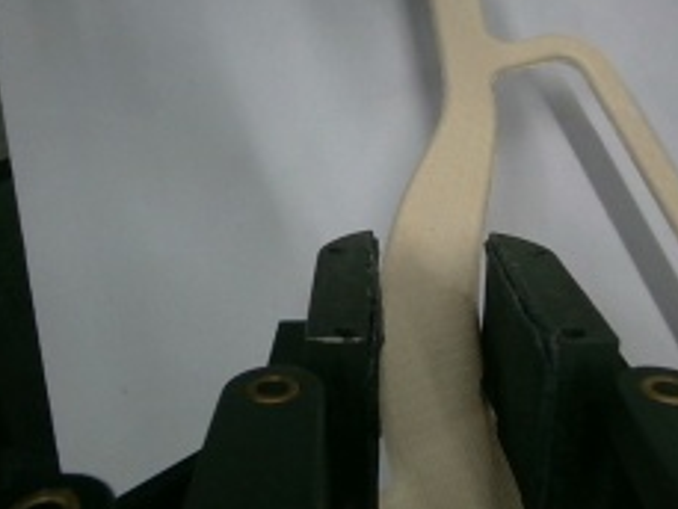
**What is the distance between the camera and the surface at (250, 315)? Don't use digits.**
fourteen centimetres

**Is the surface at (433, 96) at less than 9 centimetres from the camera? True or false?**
false

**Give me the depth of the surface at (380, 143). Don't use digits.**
fifteen centimetres

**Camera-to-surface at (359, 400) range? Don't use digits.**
seven centimetres

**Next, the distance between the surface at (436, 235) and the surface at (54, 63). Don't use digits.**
twelve centimetres

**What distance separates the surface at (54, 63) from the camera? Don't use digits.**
seventeen centimetres

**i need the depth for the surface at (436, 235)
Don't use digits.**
ten centimetres

